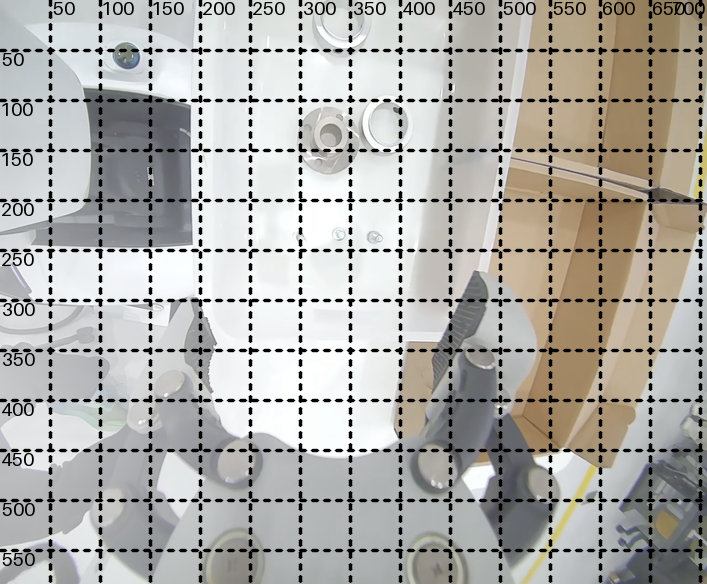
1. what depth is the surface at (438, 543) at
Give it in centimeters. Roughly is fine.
5 centimetres
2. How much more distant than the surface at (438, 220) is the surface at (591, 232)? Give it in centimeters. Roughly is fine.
4 centimetres
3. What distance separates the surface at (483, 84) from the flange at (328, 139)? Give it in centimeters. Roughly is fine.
13 centimetres
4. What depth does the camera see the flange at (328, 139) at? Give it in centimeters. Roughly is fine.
23 centimetres
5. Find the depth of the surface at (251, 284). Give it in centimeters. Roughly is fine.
27 centimetres
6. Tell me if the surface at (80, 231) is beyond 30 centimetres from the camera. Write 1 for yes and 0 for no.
1
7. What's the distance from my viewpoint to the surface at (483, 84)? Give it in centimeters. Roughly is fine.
20 centimetres
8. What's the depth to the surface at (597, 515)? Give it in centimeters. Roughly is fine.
180 centimetres
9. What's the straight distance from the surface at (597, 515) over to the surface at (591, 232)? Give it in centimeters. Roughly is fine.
298 centimetres
